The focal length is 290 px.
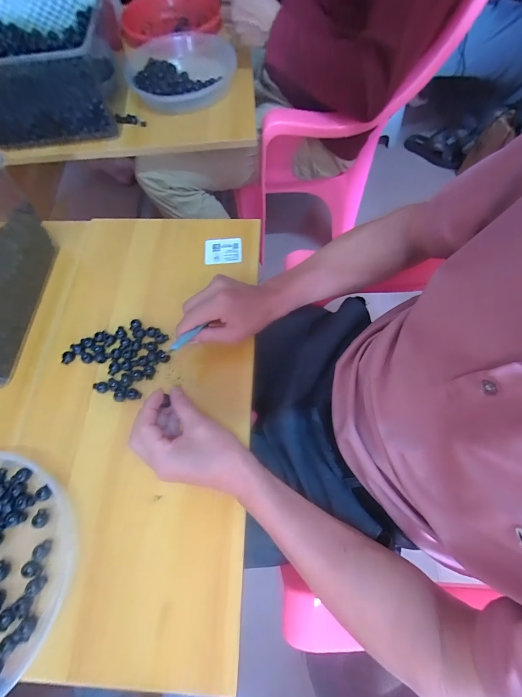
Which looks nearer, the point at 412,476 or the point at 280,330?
the point at 412,476

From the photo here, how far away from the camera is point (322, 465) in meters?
0.393

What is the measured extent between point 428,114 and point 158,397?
1568mm

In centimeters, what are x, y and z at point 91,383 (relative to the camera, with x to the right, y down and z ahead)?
(-23.4, 4.8, 39.8)

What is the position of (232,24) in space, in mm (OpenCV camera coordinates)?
(-57, -642, 573)

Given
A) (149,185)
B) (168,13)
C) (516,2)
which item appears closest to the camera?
(149,185)

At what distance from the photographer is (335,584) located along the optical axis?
0.261m

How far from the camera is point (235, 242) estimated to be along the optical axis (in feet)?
1.564

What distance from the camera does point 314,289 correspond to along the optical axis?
1.301 feet

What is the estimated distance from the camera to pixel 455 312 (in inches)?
10.19

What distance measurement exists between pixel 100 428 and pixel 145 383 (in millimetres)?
79

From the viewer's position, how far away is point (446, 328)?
0.865 feet

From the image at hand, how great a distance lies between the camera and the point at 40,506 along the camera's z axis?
1.109 feet

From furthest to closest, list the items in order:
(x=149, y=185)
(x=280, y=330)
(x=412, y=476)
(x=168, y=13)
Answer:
(x=168, y=13) → (x=149, y=185) → (x=280, y=330) → (x=412, y=476)

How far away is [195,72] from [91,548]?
87.7cm

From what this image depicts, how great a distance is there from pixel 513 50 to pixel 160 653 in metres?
1.786

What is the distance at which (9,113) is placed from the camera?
560 millimetres

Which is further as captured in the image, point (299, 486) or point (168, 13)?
point (168, 13)

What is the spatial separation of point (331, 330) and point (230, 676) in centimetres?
41.8

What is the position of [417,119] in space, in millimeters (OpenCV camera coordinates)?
(650, -953, 1200)

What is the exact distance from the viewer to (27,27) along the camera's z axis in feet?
1.977

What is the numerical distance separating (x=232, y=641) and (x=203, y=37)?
103.1cm

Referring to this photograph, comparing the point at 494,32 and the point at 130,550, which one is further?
the point at 494,32
